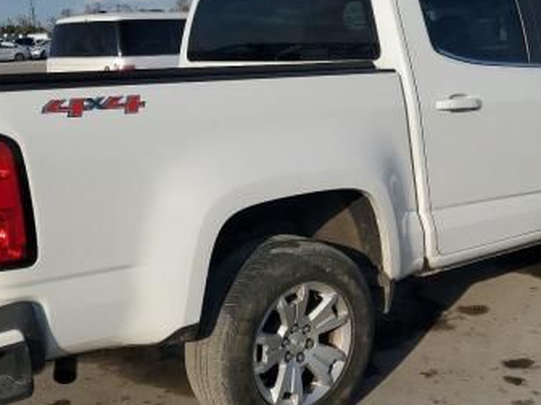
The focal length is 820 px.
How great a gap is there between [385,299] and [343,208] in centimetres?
44

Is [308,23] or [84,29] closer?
[308,23]

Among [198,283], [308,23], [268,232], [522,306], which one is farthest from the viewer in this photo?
[522,306]

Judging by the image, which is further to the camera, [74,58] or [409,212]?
[74,58]

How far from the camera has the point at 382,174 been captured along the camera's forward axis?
3.31m

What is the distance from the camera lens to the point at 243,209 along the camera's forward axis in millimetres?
3023

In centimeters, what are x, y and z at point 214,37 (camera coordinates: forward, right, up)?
(448, -30, 90)

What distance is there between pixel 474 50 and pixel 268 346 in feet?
5.64

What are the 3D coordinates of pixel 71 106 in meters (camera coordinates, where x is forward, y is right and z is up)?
(2.51, -0.60, 0.29)

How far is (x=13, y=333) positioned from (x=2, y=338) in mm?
34

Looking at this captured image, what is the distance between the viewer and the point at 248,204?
290 cm

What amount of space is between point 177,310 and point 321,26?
5.54 feet

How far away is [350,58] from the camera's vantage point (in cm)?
368

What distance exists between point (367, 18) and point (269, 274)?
1285 millimetres

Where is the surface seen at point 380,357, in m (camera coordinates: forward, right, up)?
(4.05, 0.55, -0.77)

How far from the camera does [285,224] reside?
3.40 meters

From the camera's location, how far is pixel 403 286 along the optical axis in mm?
5181

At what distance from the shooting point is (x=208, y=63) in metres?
4.51

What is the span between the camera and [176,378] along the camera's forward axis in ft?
12.9

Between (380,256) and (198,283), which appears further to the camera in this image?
(380,256)

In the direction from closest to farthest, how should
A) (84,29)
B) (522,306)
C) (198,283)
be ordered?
1. (198,283)
2. (522,306)
3. (84,29)

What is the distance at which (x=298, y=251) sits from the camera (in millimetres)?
3144

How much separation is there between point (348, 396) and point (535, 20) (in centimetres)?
213
